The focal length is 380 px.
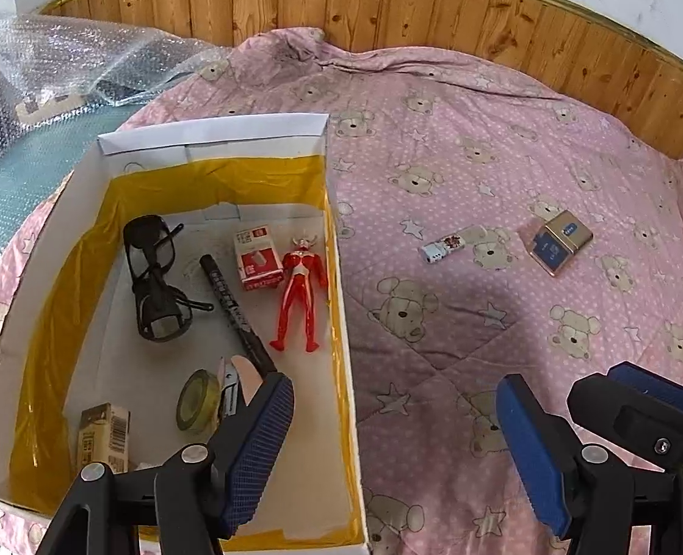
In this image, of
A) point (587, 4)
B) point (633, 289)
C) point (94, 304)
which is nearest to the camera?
point (94, 304)

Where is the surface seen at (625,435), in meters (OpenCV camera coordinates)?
(0.087, 0.050, 0.085)

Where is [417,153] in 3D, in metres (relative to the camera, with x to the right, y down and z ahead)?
(0.097, -0.164, 0.468)

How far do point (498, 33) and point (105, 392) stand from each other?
0.75 metres

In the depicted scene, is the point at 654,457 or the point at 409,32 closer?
the point at 654,457

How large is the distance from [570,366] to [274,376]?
29.9cm

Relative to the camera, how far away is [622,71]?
48.6 cm

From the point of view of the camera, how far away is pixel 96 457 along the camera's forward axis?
0.20 meters

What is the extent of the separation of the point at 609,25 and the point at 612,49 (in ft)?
0.16

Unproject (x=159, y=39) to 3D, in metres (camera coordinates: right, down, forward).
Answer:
(-0.352, -0.428, 0.528)

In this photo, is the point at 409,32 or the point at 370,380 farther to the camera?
the point at 409,32

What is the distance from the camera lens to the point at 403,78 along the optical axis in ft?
1.86

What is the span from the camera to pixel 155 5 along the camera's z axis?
21.11 inches

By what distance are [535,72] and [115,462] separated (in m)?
0.80

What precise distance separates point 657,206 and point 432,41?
491 millimetres

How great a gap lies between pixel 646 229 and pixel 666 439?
0.51m

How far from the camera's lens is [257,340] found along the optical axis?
11.51 inches

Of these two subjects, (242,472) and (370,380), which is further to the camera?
(370,380)

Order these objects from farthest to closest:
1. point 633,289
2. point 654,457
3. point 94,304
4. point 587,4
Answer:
point 587,4 → point 633,289 → point 94,304 → point 654,457

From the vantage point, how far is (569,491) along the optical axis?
59mm

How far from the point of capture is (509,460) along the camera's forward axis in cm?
24.5

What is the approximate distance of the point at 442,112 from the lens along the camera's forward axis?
0.52 m

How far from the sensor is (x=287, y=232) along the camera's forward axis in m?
0.37
